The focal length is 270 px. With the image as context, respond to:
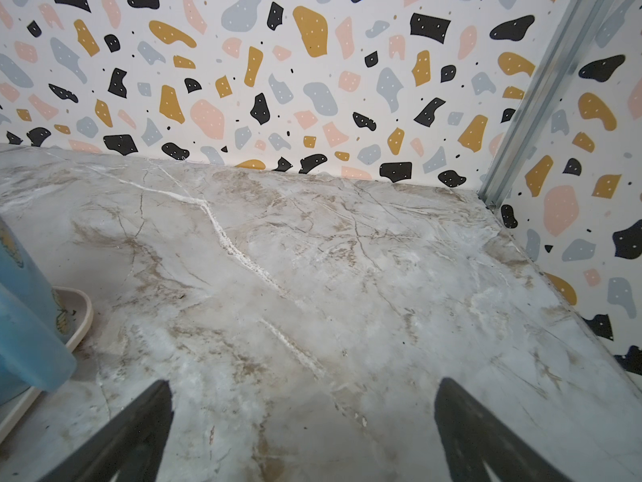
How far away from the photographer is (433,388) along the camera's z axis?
20.8 cm

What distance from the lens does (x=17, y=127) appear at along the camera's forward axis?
45.1 centimetres

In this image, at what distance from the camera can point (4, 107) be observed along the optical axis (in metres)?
0.433

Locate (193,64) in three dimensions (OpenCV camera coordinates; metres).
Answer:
(-0.198, -0.254, 0.402)

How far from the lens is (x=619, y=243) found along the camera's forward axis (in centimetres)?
31.5

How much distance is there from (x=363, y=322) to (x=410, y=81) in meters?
0.352

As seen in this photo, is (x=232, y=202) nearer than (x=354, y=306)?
No

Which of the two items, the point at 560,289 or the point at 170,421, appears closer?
the point at 170,421

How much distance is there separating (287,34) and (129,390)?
43.3 centimetres

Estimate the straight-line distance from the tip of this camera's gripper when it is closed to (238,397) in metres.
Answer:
0.116

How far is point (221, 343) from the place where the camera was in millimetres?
213

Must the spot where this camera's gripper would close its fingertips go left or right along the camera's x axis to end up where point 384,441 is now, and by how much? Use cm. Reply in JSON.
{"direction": "right", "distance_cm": 4.8}

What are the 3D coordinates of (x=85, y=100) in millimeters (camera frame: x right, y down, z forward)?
(-398, -222, 428)

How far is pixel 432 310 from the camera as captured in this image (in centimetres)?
26.4

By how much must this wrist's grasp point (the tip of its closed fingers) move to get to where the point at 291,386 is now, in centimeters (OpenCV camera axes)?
(-1.5, 4.9, 10.1)

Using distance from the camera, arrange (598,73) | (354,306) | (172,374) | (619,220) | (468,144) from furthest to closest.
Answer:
(468,144) → (598,73) → (619,220) → (354,306) → (172,374)

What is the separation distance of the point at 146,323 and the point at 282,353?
116 mm

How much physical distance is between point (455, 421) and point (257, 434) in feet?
0.441

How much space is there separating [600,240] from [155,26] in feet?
2.079

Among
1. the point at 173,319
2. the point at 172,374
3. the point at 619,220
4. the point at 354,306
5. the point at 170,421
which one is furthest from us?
the point at 619,220

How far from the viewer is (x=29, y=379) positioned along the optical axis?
0.139 meters

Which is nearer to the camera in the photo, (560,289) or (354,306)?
(354,306)

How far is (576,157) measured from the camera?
1.216 ft

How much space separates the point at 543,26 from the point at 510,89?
2.81 inches

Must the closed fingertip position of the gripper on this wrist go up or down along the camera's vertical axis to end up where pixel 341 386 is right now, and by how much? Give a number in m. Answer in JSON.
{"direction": "down", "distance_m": 0.050}

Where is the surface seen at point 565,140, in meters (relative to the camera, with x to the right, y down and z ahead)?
(0.330, -0.128, 0.388)

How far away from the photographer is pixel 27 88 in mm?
416
